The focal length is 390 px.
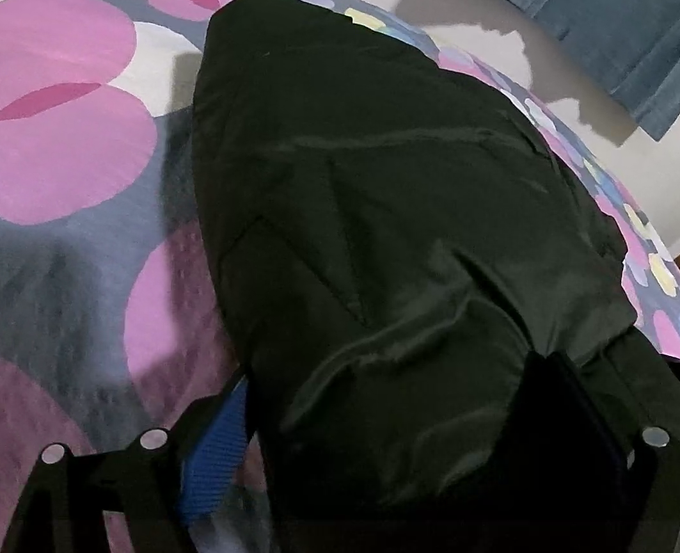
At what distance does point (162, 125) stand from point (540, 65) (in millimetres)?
901

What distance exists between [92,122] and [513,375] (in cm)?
22.6

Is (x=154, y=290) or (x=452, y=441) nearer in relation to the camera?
(x=452, y=441)

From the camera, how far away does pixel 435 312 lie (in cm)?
10.9

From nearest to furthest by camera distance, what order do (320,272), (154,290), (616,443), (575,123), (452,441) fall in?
(616,443) → (452,441) → (320,272) → (154,290) → (575,123)

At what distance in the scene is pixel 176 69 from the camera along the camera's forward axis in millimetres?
234

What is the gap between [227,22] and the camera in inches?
7.79

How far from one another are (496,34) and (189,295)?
840 mm

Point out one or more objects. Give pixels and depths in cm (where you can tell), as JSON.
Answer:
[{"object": "bed", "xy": [41, 159]}, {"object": "black jacket", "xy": [407, 237], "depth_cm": 11.8}]

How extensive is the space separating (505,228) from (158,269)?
0.14m

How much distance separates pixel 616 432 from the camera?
2.61 inches

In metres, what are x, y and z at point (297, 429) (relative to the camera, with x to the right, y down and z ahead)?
(-0.012, 0.041, 0.101)

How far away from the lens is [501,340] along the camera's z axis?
0.11 metres

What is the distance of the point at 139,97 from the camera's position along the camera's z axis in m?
0.20

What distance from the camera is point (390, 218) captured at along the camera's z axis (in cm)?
12.2

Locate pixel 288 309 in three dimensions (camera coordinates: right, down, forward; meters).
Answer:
(-0.015, 0.009, 0.112)

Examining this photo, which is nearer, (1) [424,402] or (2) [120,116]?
(1) [424,402]

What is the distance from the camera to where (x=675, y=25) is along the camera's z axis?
508 mm
